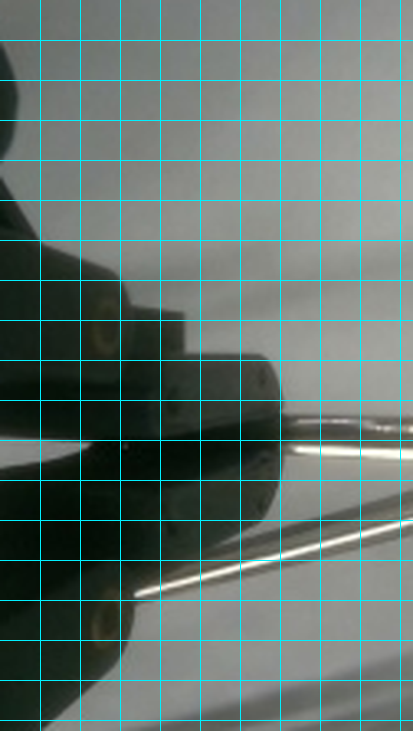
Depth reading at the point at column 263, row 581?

16.5 cm.

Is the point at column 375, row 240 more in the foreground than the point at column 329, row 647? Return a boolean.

True

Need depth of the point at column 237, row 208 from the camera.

14.7 cm.

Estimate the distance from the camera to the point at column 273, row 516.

16.2 cm.

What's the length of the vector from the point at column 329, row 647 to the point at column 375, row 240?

9.5 cm.

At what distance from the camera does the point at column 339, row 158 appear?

14.2 cm.

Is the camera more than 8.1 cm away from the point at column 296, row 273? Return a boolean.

True

